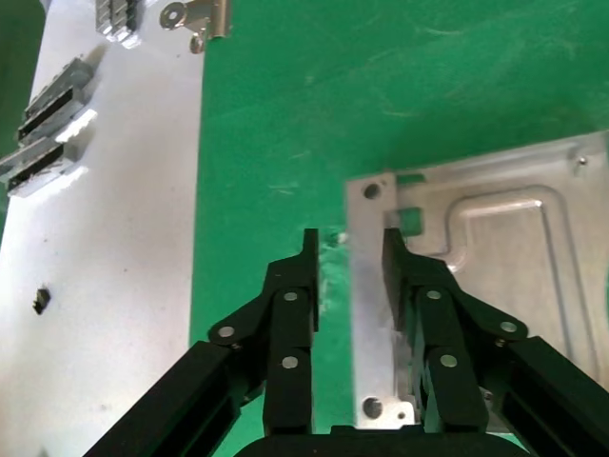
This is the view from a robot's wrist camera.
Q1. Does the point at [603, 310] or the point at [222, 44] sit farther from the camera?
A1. The point at [222, 44].

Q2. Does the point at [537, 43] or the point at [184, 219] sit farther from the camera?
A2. The point at [184, 219].

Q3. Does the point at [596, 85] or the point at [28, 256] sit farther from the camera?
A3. The point at [28, 256].

